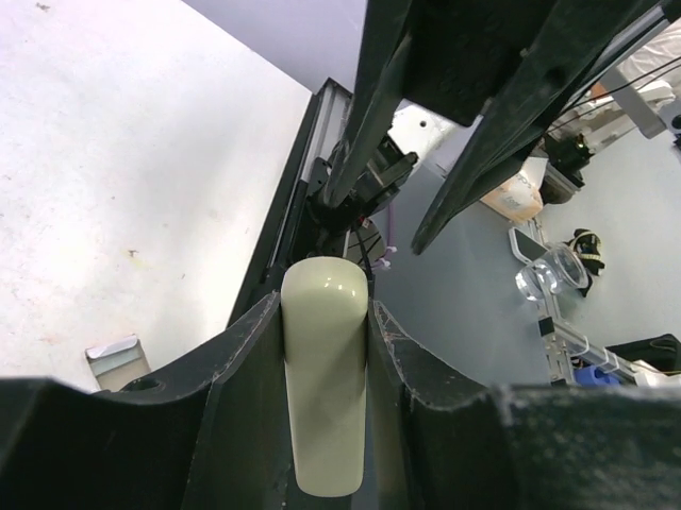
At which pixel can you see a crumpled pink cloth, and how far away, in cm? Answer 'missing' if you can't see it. missing
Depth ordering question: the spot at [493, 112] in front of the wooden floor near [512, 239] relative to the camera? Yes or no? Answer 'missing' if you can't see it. missing
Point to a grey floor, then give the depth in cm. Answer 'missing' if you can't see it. [468, 308], 65.4 cm
